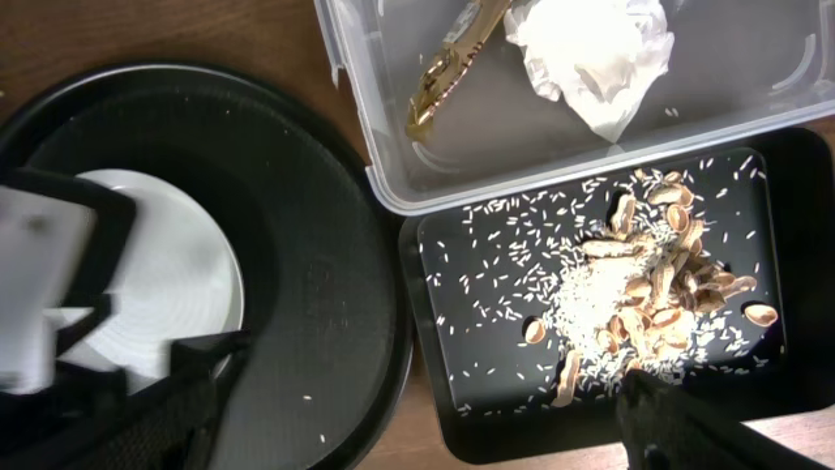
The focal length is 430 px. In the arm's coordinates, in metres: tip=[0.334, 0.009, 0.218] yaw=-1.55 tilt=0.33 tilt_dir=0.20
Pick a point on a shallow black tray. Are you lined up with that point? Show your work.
Shallow black tray: pixel (789, 387)
Going straight down, the gripper lands at: (433, 250)
Error right in the picture ≈ 0.259 m
Error up in the picture ≈ -0.092 m
Picture right, in the arm's axes = (cos(yaw), sin(yaw)) = (cos(-1.55), sin(-1.55)) = (0.021, -1.000)
Picture up, in the arm's axes = (-sin(yaw), cos(yaw)) = (1.000, 0.021)
Move = error right × picture right + error up × picture up = 0.259 × (0.021, -1.000) + (-0.092) × (1.000, 0.021) = (-0.087, -0.261) m
Goal = tip + move = (0.334, 0.009) + (-0.087, -0.261) = (0.247, -0.252) m
Length of the move = √((-0.087)² + (-0.261)²) = 0.275 m
Lined up (within 0.02 m)? 0.275 ≥ 0.02, so no
